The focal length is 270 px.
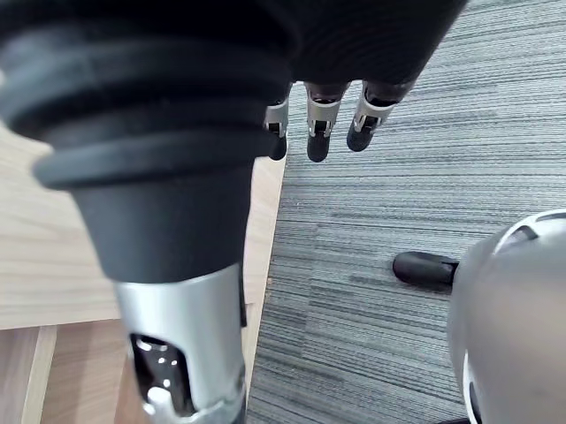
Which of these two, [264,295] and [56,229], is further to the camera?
[264,295]

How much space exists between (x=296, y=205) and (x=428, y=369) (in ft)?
1.469

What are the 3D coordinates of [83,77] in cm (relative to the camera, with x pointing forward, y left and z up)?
(4.0, 2.9, 2.2)

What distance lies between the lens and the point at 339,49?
0.066m

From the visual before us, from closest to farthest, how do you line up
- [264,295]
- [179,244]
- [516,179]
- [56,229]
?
[179,244]
[56,229]
[516,179]
[264,295]

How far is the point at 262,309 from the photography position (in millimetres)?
678

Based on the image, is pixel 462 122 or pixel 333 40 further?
pixel 462 122

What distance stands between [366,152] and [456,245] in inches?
11.12

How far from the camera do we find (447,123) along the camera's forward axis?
0.579 meters

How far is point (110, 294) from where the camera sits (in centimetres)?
29.7

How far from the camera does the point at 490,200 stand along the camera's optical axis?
51.7 cm

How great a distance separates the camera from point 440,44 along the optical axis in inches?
24.23

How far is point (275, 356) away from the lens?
2.092 ft

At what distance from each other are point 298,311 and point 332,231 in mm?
209

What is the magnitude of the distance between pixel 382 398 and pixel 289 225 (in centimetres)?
42.1

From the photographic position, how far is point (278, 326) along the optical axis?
0.652 metres

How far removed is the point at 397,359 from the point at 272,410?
12.14 inches

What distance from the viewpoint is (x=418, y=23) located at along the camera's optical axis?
0.201ft

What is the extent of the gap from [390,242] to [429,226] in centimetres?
8.3

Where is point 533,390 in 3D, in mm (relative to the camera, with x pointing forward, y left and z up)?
(148, -149, -98)

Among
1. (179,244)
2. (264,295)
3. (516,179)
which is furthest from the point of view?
(264,295)

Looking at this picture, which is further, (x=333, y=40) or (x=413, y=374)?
(x=413, y=374)

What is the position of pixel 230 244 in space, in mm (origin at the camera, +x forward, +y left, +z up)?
(60, 10, -5)
